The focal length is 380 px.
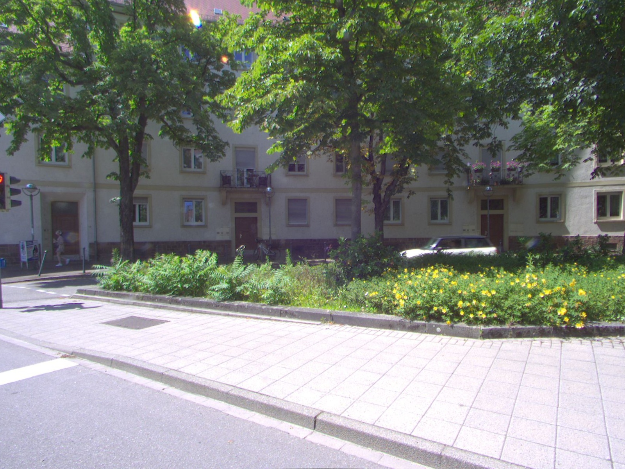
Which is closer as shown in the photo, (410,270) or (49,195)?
(410,270)

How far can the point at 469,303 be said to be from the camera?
5.11 m

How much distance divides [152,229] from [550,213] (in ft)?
76.7

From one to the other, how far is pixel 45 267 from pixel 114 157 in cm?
661

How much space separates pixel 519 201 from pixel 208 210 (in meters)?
18.7

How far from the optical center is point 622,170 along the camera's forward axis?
1871 centimetres

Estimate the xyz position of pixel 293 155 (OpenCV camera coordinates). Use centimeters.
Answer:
(-45, -179, 915)

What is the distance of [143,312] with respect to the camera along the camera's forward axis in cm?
786

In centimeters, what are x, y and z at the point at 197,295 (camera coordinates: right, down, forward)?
(-246, 126, 830)

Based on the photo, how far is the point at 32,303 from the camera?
9.53 metres

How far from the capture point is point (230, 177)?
22421 millimetres

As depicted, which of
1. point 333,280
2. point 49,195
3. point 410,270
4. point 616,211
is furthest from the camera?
point 616,211

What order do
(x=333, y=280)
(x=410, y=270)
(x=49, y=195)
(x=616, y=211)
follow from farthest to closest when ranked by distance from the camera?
(x=616, y=211) → (x=49, y=195) → (x=333, y=280) → (x=410, y=270)

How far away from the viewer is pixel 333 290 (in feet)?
26.2

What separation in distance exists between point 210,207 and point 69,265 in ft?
25.2

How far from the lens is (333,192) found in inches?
953

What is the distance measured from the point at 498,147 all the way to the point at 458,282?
4940mm

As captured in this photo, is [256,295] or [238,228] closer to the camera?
[256,295]

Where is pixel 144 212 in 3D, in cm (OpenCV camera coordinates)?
(-970, -124, 2240)

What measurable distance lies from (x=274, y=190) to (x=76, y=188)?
34.7ft

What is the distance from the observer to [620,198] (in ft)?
70.3

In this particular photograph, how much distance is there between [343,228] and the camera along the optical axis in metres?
24.3

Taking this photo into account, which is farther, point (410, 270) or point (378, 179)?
point (378, 179)
